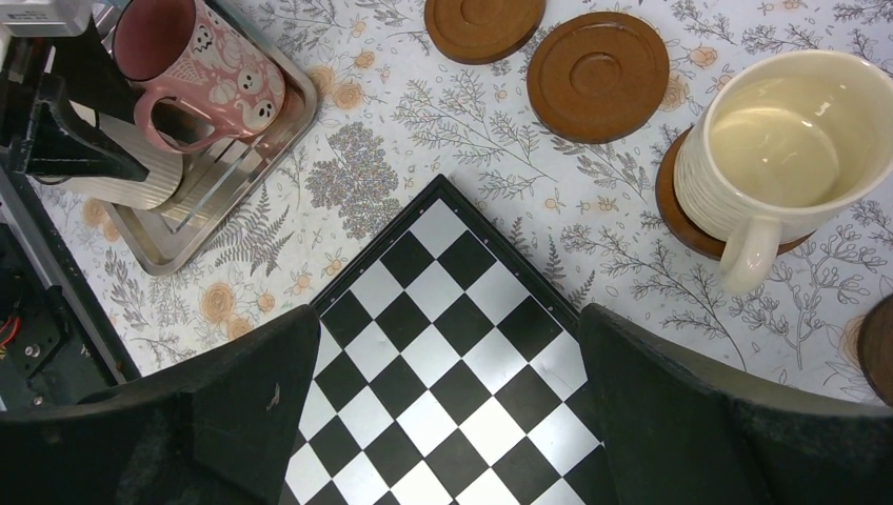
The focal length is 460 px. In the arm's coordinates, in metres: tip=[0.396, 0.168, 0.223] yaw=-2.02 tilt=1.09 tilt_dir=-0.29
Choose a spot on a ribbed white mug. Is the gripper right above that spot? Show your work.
Ribbed white mug: pixel (845, 99)
Spot straight below the gripper: (528, 332)
Gap right in the image ≈ 0.189 m
Gap up in the image ≈ 0.127 m
Image right, in the arm's axes = (cos(yaw), sin(yaw)) = (cos(-2.02), sin(-2.02)) = (-0.434, -0.901)
Image up, in the arm's axes = (-sin(yaw), cos(yaw)) = (0.901, -0.434)
Move = gap right · image right + gap up · image up = 0.189 · (-0.434, -0.901) + 0.127 · (0.901, -0.434) = (0.032, -0.225) m
Goal = tip + move = (0.396, 0.168) + (0.032, -0.225) = (0.428, -0.057) m
Distance to move = √(0.032² + (-0.225)²) = 0.227 m
Lined up (within 0.02 m)? 0.227 ≥ 0.02, so no
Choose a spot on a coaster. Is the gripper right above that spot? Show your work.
Coaster: pixel (599, 63)
Spot straight below the gripper: (528, 332)
Gap right in the image ≈ 0.062 m
Gap up in the image ≈ 0.214 m
Image right, in the arm's axes = (cos(yaw), sin(yaw)) = (cos(-2.02), sin(-2.02)) = (-0.434, -0.901)
Image up, in the arm's axes = (-sin(yaw), cos(yaw)) = (0.901, -0.434)
Move = gap right · image right + gap up · image up = 0.062 · (-0.434, -0.901) + 0.214 · (0.901, -0.434) = (0.166, -0.149) m
Goal = tip + move = (0.396, 0.168) + (0.166, -0.149) = (0.562, 0.019) m
Distance to move = √(0.166² + (-0.149)²) = 0.223 m
Lined up (within 0.02 m)? 0.223 ≥ 0.02, so no
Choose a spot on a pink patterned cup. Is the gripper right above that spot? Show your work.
Pink patterned cup: pixel (181, 53)
Spot straight below the gripper: (528, 332)
Gap right in the image ≈ -0.243 m
Gap up in the image ≈ 0.210 m
Image right, in the arm's axes = (cos(yaw), sin(yaw)) = (cos(-2.02), sin(-2.02)) = (-0.434, -0.901)
Image up, in the arm's axes = (-sin(yaw), cos(yaw)) = (0.901, -0.434)
Move = gap right · image right + gap up · image up = -0.243 · (-0.434, -0.901) + 0.210 · (0.901, -0.434) = (0.295, 0.128) m
Goal = tip + move = (0.396, 0.168) + (0.295, 0.128) = (0.691, 0.296) m
Distance to move = √(0.295² + 0.128²) = 0.322 m
Lined up (within 0.02 m)? 0.322 ≥ 0.02, so no
